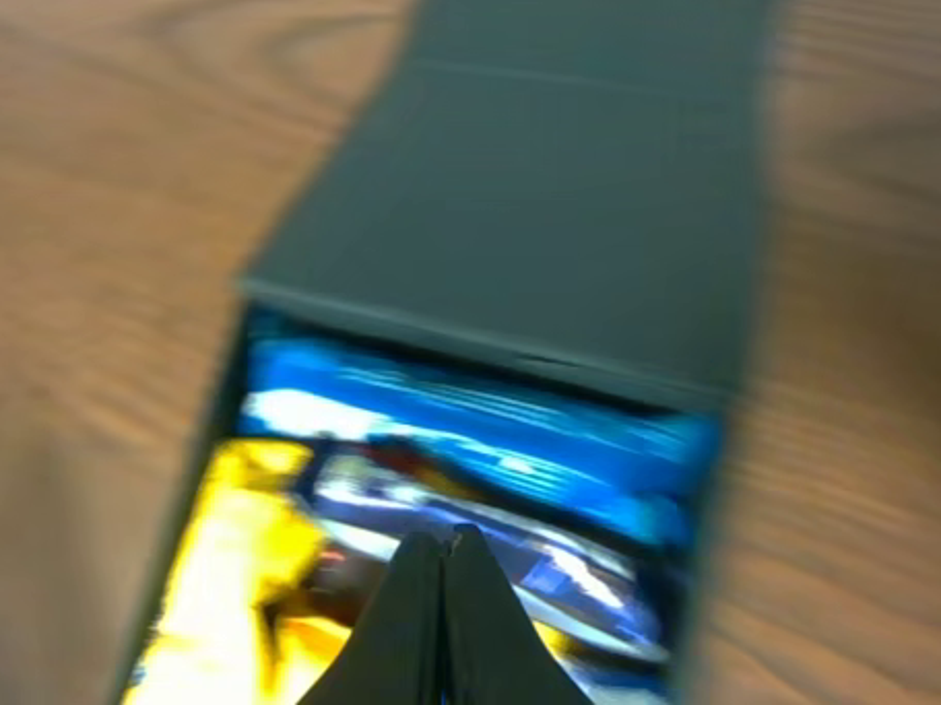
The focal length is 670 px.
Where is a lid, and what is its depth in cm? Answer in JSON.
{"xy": [521, 229], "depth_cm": 28.1}
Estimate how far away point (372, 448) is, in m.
0.248
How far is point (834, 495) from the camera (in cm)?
28.3
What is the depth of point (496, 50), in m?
0.368
